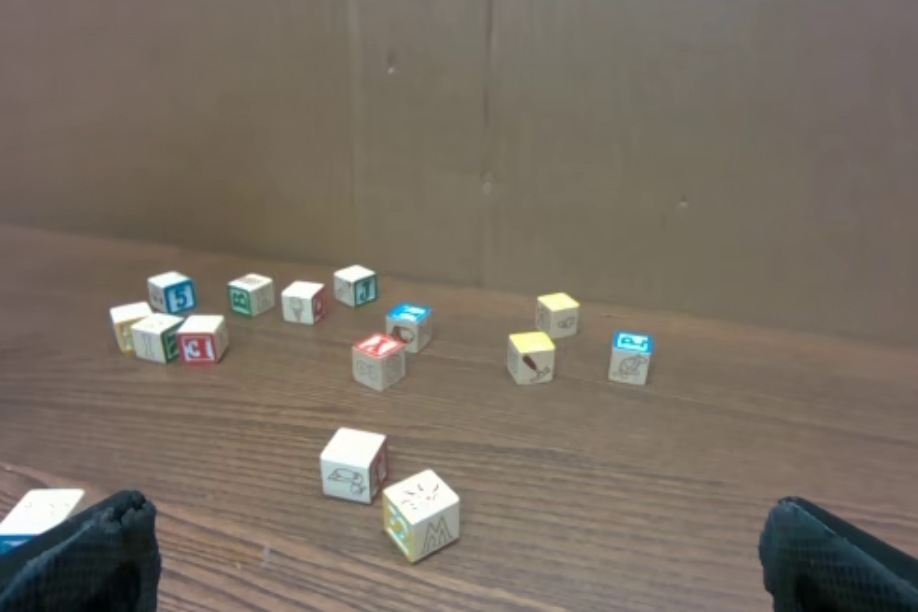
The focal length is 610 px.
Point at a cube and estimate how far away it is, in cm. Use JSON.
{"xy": [424, 528], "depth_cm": 31.2}
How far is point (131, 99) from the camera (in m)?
0.72
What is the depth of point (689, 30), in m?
0.51
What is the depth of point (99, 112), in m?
0.74
